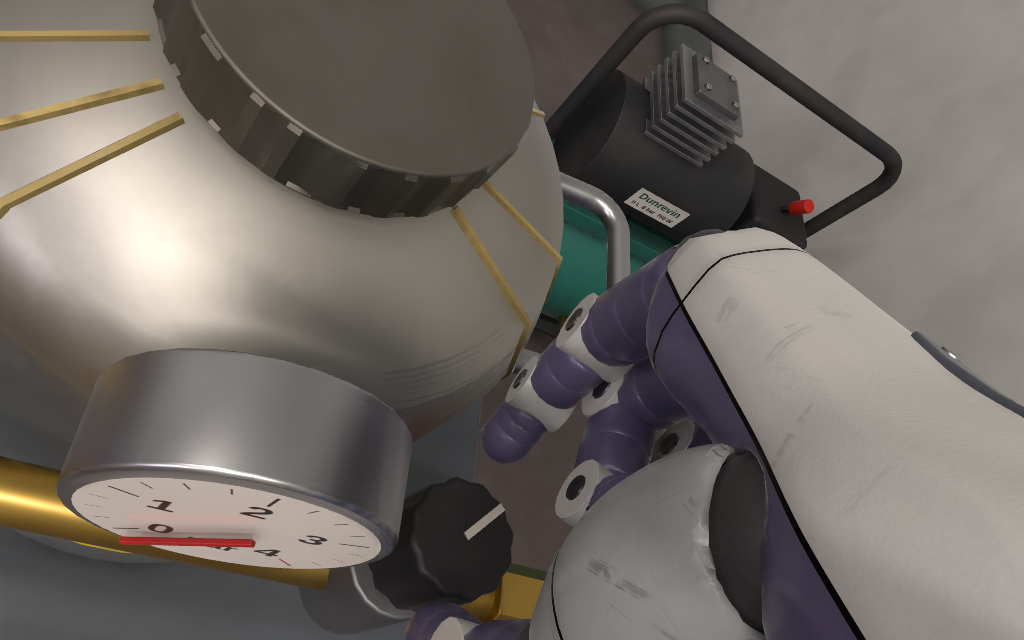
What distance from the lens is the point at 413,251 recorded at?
226mm

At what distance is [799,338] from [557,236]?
18.1 centimetres

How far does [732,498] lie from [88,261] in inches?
6.17

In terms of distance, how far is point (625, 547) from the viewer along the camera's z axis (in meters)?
0.10

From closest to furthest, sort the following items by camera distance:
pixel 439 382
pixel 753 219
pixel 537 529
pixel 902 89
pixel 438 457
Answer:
pixel 439 382 < pixel 438 457 < pixel 753 219 < pixel 537 529 < pixel 902 89

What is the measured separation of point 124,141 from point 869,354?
0.17m

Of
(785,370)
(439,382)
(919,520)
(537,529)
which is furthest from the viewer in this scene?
(537,529)

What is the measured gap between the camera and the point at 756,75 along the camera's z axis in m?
1.40

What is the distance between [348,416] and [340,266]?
0.08 m

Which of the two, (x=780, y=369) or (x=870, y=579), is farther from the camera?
(x=780, y=369)

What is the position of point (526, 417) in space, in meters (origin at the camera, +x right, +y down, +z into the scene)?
(0.004, 0.025, 0.197)

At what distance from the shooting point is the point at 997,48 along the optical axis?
0.99 m

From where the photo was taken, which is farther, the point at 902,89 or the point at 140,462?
the point at 902,89

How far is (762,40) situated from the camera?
1422 mm

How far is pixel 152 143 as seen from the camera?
19.4cm

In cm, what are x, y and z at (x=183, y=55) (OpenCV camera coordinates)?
(-8.0, -6.4, 18.9)

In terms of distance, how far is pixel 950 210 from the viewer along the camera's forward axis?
969 mm

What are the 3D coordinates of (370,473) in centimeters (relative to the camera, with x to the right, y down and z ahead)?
(-2.5, 2.7, 13.8)

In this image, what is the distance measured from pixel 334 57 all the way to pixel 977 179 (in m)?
0.98

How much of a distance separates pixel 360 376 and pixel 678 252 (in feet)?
0.34

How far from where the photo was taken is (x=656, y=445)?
19.0cm

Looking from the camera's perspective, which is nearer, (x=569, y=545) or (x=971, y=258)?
(x=569, y=545)

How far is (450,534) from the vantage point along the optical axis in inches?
7.56
